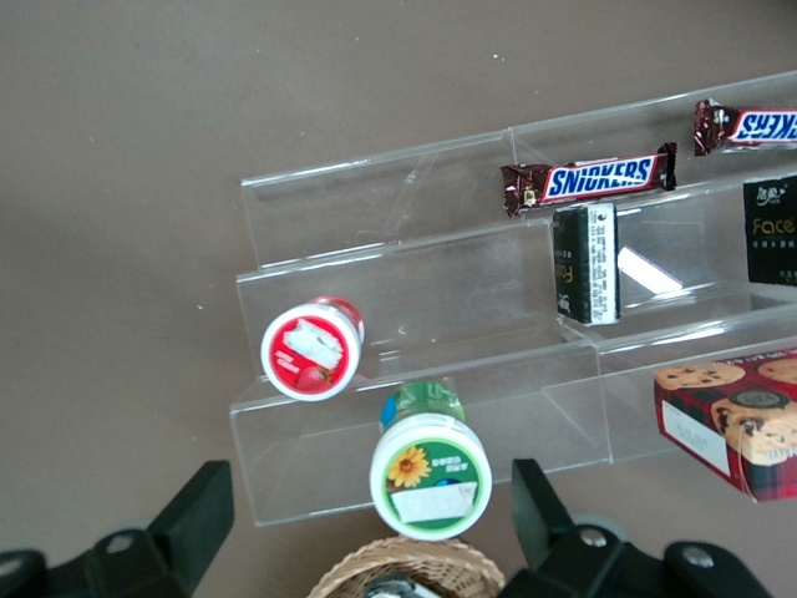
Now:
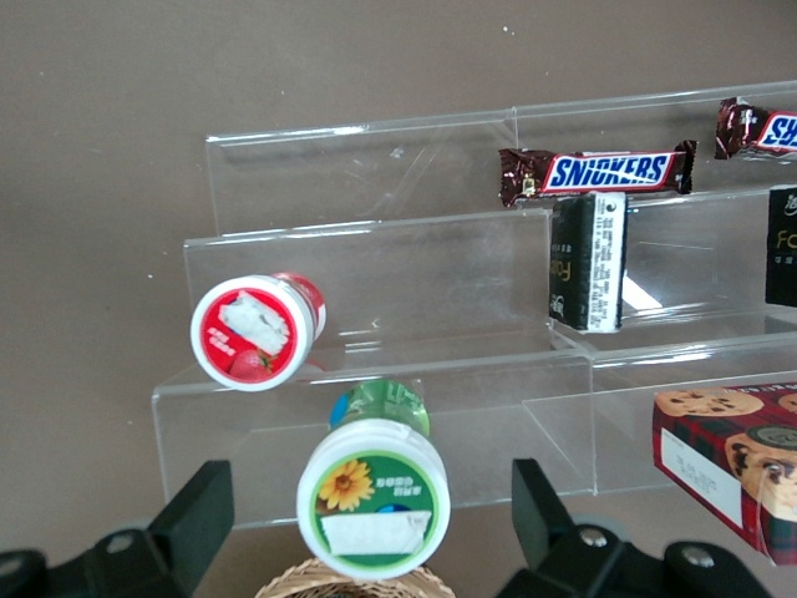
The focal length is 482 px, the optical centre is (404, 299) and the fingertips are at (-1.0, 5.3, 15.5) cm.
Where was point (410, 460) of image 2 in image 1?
[456, 443]
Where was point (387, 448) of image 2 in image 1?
[438, 435]
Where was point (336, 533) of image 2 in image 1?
[404, 505]
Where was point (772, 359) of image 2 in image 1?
[756, 332]
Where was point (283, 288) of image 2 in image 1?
[333, 313]
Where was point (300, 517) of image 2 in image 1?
[374, 496]
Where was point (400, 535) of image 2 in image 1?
[454, 502]
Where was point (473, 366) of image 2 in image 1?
[496, 363]
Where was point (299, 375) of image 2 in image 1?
[352, 384]
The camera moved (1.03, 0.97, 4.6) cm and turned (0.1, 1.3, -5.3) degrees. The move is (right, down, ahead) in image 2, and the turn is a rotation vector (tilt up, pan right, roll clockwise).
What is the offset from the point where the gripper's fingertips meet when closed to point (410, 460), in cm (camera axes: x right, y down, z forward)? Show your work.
Same point in image 1: (456, 443)
Lens distortion: small
Corrected for the turn = (456, 443) rotated by (-0.1, -1.3, 5.3) degrees = (431, 447)
Disparity in x = 431 - 410 = 21 px
Pixels from centre = 431 - 404 = 27 px
Depth = (focal length · move right - pixels from centre · move ahead) / disparity = (482 · 1.03 - 27 · 4.6) / 21 = (496.46 - 124.2) / 21 = 372.26 / 21 = 17.7 cm
Right of the camera = (x - centre x) · depth / focal length = (410 - 404) · 17.7 / 482 = 0.2 cm
Down from the camera = (y - centre y) · depth / focal length = (460 - 299) · 17.7 / 482 = 5.9 cm
Offset = (right, down, depth) - fingertips = (0.2, 5.9, 17.7) - (-1.0, 5.3, 15.5) = (1.2, 0.6, 2.2) cm
Between the fingers? no
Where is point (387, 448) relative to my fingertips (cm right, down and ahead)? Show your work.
Same point in image 1: (438, 435)
Lens distortion: small
Corrected for the turn = (438, 435) rotated by (-0.1, -1.3, 5.3) degrees = (414, 438)
Disparity in x = 414 - 387 = 27 px
Pixels from centre = 414 - 404 = 10 px
Depth = (focal length · move right - pixels from centre · move ahead) / disparity = (482 · 1.03 - 10 · 4.6) / 27 = (496.46 - 46) / 27 = 450.46 / 27 = 16.7 cm
Right of the camera = (x - centre x) · depth / focal length = (387 - 404) · 16.7 / 482 = -0.6 cm
Down from the camera = (y - centre y) · depth / focal length = (448 - 299) · 16.7 / 482 = 5.2 cm
Offset = (right, down, depth) - fingertips = (-0.6, 5.2, 16.7) - (-1.0, 5.3, 15.5) = (0.4, -0.1, 1.2) cm
Between the fingers? maybe
